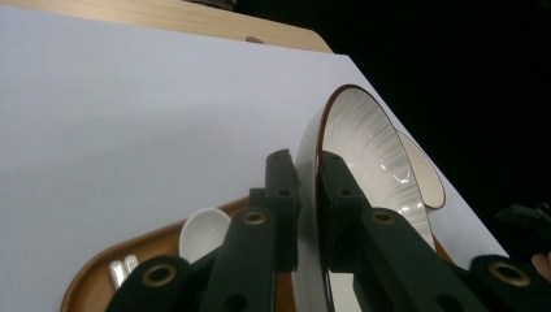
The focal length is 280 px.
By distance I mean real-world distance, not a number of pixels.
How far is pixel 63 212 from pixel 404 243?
194 mm

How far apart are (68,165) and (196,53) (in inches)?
7.62

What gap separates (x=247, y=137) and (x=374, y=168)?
0.14 meters

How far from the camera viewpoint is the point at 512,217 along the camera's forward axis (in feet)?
1.11

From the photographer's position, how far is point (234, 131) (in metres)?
0.29

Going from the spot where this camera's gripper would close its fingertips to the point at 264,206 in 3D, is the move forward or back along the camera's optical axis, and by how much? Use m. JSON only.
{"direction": "back", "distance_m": 0.033}

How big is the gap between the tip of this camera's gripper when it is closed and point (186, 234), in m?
0.11

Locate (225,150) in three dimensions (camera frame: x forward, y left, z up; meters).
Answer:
(0.274, 0.049, 0.006)

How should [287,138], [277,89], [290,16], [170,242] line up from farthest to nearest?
1. [290,16]
2. [277,89]
3. [287,138]
4. [170,242]

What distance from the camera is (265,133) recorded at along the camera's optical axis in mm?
323

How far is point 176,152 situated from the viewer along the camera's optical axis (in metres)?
0.24

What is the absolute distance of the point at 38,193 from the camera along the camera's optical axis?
0.558 feet

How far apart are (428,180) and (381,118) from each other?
205mm

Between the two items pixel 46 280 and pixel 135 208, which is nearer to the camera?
pixel 46 280

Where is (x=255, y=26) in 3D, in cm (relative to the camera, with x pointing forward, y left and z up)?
(50.5, 3.7, 23.3)

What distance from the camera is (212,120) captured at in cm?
28.6

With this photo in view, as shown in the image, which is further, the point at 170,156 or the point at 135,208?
the point at 170,156

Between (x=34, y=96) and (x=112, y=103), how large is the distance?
0.05m

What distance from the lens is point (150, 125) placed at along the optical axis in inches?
9.47

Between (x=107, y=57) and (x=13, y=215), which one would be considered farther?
(x=107, y=57)

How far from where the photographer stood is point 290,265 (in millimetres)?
79

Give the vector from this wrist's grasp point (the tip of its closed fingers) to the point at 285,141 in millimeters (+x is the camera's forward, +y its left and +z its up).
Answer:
(223, -2, 26)

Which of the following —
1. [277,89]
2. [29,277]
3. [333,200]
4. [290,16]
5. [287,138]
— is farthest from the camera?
[290,16]

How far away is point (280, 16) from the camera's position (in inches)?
51.81

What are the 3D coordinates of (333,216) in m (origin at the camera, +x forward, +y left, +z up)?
(0.076, -0.015, -0.016)

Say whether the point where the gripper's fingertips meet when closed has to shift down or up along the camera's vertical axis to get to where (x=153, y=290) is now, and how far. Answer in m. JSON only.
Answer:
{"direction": "down", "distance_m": 0.018}

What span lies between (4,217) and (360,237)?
0.630ft
